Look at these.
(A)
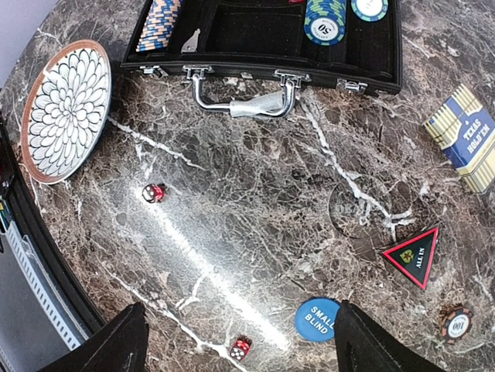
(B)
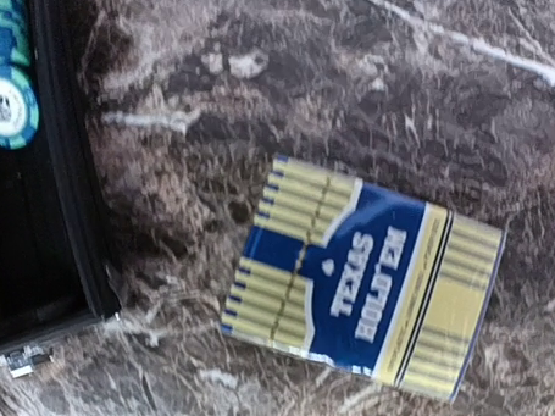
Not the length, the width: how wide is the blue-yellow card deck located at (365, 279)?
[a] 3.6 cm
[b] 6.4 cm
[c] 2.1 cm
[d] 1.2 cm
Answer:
b
